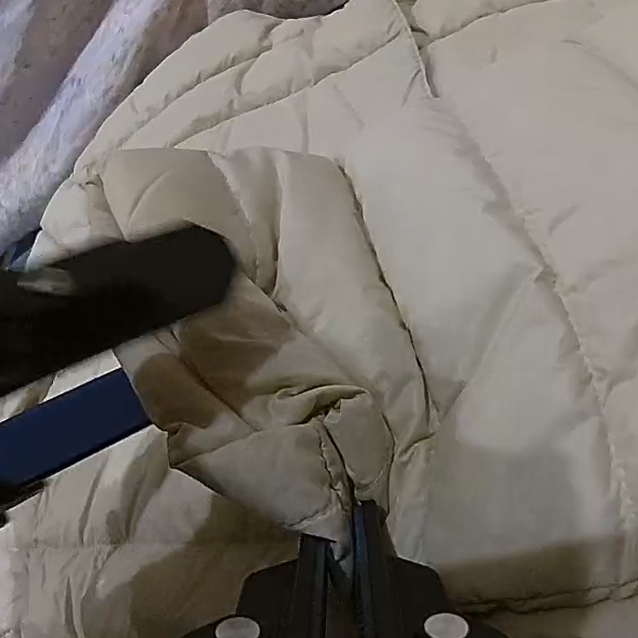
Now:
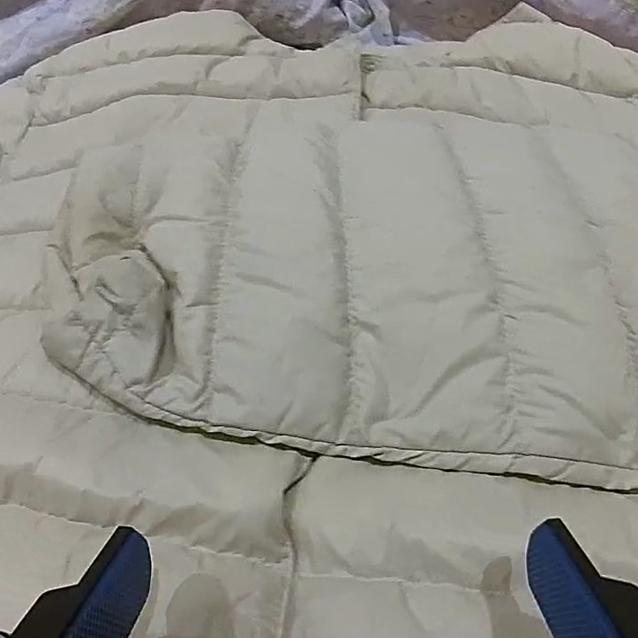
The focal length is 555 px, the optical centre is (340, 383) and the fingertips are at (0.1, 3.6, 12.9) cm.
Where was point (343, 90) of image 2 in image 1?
[390, 36]
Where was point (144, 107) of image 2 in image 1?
[189, 154]
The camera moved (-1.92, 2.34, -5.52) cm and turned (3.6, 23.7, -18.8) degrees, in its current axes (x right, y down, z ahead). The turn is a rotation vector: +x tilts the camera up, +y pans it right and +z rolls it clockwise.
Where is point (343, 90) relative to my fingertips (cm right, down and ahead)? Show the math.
Same point in image 1: (390, 36)
Lens distortion: too large to triangulate
Depth by eye ≈ 25.5 cm
Right of the camera ≈ 0.2 cm
Down from the camera ≈ -15.0 cm
Offset = (right, down, depth) - fingertips = (0.2, -15.0, 25.5) - (0.1, 3.6, 12.9) = (0.1, -18.6, 12.6) cm
Between the fingers? no
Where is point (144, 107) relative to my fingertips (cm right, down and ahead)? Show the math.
Same point in image 1: (189, 154)
Lens distortion: too large to triangulate
Depth by eye ≈ 25.8 cm
Right of the camera ≈ -10.5 cm
Down from the camera ≈ -14.8 cm
Offset = (right, down, depth) - fingertips = (-10.5, -14.8, 25.8) - (0.1, 3.6, 12.9) = (-10.6, -18.4, 12.9) cm
Between the fingers? no
